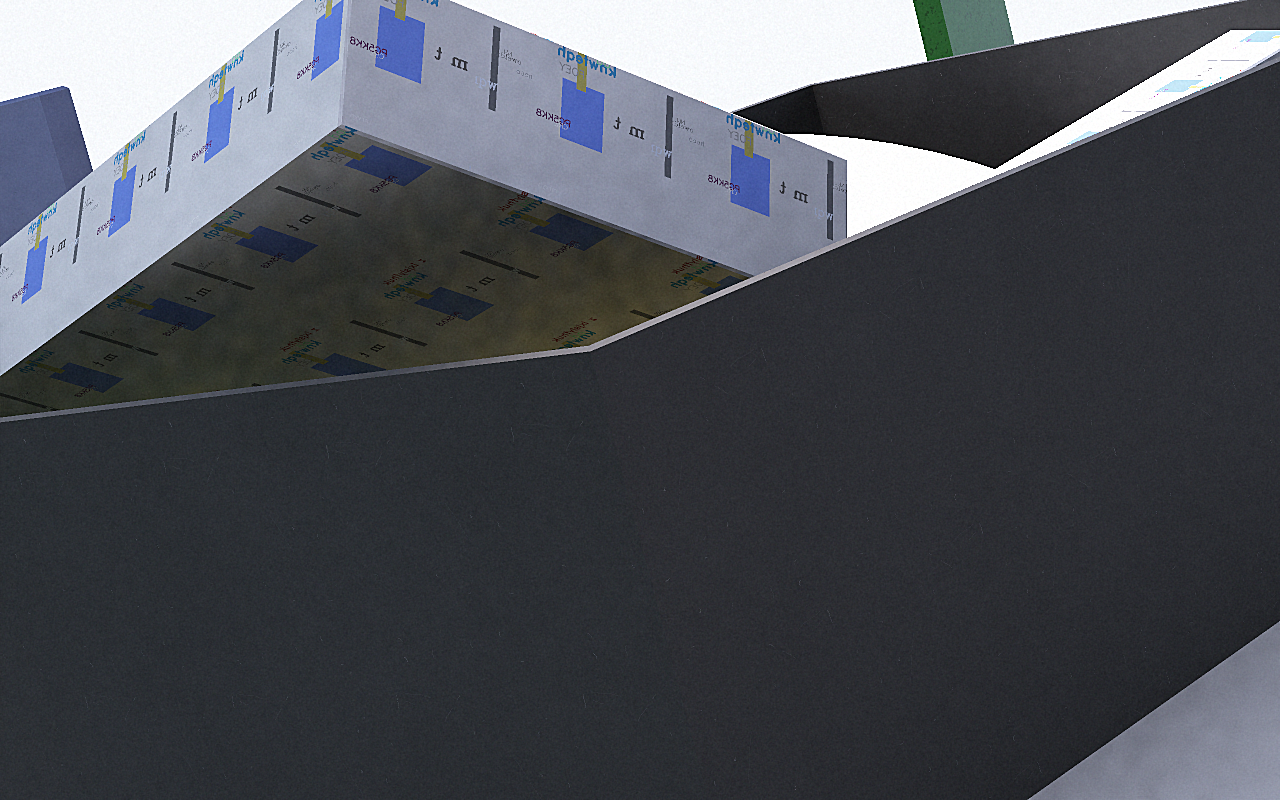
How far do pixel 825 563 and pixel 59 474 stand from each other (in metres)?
0.247

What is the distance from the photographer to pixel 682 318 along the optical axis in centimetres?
72.8

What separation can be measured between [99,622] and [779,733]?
24.0cm

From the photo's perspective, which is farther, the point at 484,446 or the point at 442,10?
the point at 442,10

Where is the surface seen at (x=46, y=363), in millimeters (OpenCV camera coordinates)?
(-199, -12, 960)

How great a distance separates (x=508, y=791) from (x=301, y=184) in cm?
19.2

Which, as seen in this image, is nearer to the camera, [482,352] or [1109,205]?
[1109,205]

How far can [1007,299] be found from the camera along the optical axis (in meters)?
0.831

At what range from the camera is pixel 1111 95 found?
128.5 centimetres

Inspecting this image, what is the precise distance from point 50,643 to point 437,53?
0.224m

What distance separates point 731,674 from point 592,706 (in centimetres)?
3.8

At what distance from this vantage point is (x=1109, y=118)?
112.8cm

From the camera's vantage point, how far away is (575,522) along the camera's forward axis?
72.4cm

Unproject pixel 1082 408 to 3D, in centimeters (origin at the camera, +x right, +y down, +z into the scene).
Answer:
(13.2, 0.3, 85.4)

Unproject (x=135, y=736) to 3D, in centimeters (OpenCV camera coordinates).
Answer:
(-15.5, 10.3, 87.8)

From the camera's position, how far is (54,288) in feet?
3.119

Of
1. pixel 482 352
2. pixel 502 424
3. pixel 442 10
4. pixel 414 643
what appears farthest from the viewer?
pixel 482 352

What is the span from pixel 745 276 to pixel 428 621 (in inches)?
6.80

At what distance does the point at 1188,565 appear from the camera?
2.918 ft

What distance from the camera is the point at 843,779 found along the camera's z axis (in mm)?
761

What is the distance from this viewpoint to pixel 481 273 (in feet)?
2.911

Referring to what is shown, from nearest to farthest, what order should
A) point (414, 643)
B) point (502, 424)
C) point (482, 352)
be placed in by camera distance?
point (502, 424) → point (414, 643) → point (482, 352)
